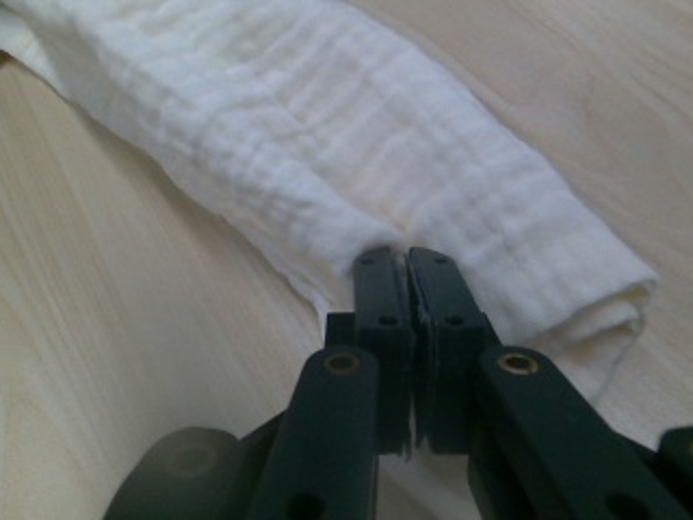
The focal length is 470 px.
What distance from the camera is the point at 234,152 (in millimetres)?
117

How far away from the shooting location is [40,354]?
13.1 centimetres

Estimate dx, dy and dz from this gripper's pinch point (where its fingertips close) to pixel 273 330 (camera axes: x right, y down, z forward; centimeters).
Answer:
(-3.0, 0.9, 0.8)

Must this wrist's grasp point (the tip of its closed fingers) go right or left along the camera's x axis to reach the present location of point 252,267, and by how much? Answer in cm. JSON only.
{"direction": "left", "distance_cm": 3.7}

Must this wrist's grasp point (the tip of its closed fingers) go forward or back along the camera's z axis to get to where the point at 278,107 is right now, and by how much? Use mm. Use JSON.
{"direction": "forward", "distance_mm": 19}

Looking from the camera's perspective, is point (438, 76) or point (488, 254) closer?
point (488, 254)

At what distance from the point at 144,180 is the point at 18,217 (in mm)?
44

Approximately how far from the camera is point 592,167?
12.0 centimetres

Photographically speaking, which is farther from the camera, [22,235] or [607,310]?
[22,235]

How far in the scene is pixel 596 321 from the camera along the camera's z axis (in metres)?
0.087

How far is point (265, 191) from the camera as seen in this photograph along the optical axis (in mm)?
110

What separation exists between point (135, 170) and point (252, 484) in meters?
0.125

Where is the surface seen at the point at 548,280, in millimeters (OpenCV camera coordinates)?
(39, 4, 89)

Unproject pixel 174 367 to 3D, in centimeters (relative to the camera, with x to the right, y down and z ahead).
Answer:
(-4.4, 2.8, 12.1)

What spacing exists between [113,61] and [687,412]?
0.178 m

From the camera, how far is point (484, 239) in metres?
0.097

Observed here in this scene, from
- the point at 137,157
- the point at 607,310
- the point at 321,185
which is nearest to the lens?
the point at 607,310

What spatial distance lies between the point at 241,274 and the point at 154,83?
61 mm

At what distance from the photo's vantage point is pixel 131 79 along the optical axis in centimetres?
14.1

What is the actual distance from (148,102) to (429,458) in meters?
0.119

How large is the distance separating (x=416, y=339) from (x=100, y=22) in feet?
0.514

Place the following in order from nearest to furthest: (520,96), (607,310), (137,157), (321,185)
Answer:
1. (607,310)
2. (321,185)
3. (520,96)
4. (137,157)

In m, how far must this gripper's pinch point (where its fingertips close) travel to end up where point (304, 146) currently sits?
0.045

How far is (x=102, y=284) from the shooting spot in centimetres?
13.6

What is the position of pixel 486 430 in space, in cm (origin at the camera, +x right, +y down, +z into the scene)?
(2.1, 2.5, 6.9)

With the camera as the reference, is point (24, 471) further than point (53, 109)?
No

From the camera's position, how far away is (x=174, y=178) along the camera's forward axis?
0.147m
